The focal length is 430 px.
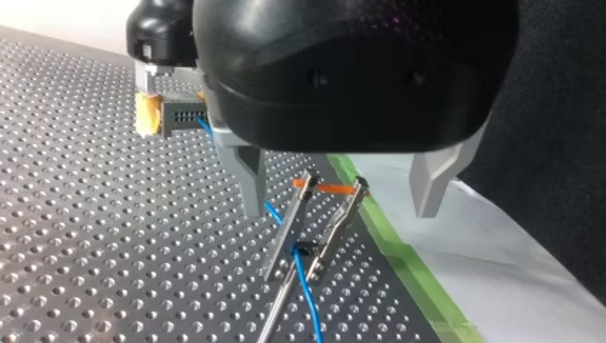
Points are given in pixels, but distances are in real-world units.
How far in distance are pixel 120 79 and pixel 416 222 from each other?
18.74 inches

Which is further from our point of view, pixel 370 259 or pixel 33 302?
pixel 370 259

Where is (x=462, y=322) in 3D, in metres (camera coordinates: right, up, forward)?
(0.150, -0.133, 0.423)

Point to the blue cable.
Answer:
[306,282]

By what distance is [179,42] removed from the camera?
0.281m

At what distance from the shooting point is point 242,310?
0.336 m

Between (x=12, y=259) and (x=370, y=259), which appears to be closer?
(x=12, y=259)

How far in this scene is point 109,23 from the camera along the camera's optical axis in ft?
2.447

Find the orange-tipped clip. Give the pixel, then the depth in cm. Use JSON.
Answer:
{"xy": [328, 189], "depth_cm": 19.7}

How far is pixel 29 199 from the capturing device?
360 mm

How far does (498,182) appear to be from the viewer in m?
0.804

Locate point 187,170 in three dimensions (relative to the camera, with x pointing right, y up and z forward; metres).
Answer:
(-0.135, 0.016, 0.489)

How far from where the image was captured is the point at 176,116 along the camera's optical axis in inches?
12.53

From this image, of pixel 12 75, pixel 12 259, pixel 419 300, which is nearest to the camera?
pixel 12 259

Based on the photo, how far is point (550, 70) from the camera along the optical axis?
0.738 metres

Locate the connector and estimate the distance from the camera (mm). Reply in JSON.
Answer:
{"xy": [182, 112], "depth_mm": 320}

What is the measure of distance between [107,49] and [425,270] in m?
0.651

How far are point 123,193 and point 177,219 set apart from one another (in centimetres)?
5.8

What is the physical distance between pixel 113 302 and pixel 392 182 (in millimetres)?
472

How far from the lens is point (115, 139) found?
49.2 cm
